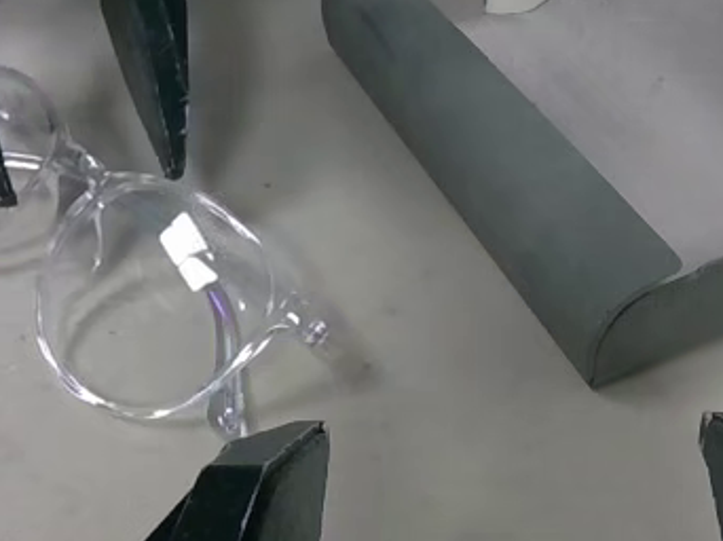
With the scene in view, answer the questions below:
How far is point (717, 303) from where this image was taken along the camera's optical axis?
147mm

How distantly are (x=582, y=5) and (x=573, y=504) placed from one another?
0.156 metres

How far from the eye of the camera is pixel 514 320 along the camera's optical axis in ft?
0.529

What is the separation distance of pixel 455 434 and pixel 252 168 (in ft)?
0.261

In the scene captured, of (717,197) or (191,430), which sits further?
(717,197)

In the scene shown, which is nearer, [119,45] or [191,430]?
[191,430]

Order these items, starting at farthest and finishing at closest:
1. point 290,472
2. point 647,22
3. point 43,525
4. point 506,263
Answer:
point 647,22, point 506,263, point 43,525, point 290,472

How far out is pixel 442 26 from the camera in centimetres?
19.6

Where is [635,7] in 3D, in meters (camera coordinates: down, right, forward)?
(-0.069, 0.072, 0.223)

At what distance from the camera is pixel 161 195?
180mm

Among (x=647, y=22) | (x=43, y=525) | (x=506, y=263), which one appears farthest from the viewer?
(x=647, y=22)

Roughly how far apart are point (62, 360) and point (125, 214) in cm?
3.6

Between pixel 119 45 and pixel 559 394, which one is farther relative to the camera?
pixel 119 45

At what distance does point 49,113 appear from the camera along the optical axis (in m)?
0.194

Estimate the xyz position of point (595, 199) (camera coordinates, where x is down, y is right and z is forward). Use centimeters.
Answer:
(-1.3, 4.4, 15.5)

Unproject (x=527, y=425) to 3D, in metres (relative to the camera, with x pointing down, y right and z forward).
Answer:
(0.027, 0.029, 0.143)

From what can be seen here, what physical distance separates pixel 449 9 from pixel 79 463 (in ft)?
0.507

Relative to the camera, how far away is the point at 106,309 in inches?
6.32

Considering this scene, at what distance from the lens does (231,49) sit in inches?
8.68

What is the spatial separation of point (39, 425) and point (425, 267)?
78 mm

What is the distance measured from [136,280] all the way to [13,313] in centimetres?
2.3

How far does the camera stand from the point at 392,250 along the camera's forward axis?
17.3 centimetres

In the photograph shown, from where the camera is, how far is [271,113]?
0.202 metres
